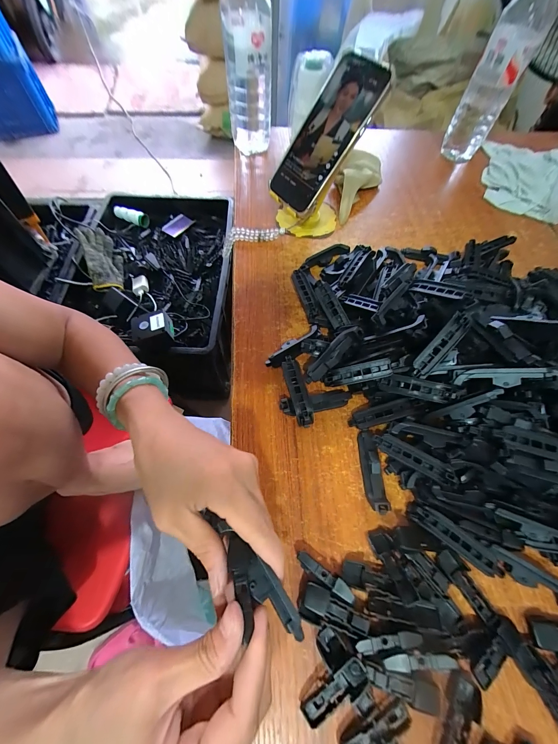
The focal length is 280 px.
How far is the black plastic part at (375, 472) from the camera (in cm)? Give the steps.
Opposite edges: (363, 430), (380, 513)
Real size ≈ 7.8 cm
Size in the image = sqrt((380 - 363)^2 + (513 - 430)^2) = 85 px
Depth = focal length * real size / size in the image = 280 * 7.8 / 85 = 25.7 cm
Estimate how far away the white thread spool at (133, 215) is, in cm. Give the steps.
Opposite edges: (113, 208), (149, 222)
Real size ≈ 12.7 cm
Size in the image = sqrt((149 - 113)^2 + (222 - 208)^2) = 39 px
Depth = focal length * real size / size in the image = 280 * 12.7 / 39 = 91.2 cm
